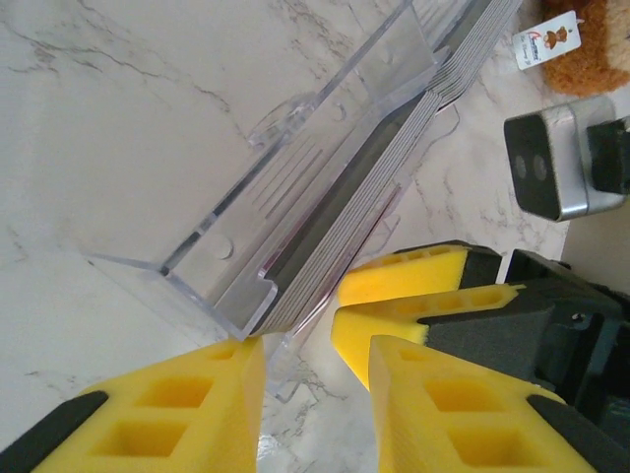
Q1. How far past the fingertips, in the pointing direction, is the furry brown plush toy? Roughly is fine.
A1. 32 cm

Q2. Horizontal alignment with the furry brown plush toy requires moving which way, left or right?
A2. right

